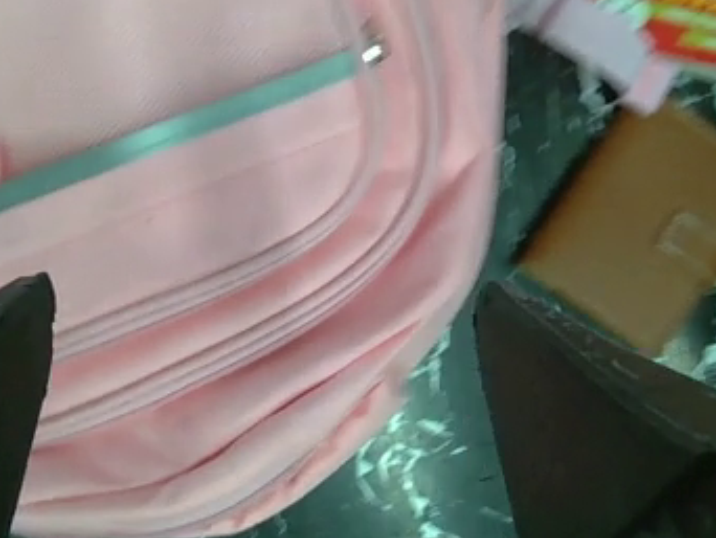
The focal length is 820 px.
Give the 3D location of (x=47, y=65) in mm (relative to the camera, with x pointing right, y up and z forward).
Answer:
(-109, 71, 273)

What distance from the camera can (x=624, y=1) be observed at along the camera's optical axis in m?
0.385

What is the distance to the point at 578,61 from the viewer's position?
400mm

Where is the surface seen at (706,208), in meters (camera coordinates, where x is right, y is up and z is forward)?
(0.161, 0.029, 0.395)

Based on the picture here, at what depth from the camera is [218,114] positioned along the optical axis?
283 millimetres

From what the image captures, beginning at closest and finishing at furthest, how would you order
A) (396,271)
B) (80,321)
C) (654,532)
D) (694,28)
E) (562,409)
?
1. (654,532)
2. (562,409)
3. (80,321)
4. (396,271)
5. (694,28)

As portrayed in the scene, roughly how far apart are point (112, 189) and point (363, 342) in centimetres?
10.6

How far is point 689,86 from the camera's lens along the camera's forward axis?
410 millimetres

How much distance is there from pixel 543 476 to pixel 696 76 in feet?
1.130

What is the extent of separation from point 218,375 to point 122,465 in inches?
1.84

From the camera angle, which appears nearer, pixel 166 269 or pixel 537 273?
pixel 166 269

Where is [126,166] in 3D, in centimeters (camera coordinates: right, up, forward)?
(-8.1, 3.6, 27.8)

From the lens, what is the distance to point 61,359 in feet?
0.919

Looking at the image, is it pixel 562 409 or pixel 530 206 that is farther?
pixel 530 206

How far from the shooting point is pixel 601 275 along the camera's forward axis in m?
0.391

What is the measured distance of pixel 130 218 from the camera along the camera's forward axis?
28.0 cm

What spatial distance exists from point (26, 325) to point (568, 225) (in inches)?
11.98

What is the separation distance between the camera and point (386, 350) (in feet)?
1.027

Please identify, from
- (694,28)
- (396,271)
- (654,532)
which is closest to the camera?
(654,532)

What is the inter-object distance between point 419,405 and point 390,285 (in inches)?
4.15

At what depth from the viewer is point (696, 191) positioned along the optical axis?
0.394m

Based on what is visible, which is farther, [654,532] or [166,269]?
[166,269]

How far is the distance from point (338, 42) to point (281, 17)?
0.023 m
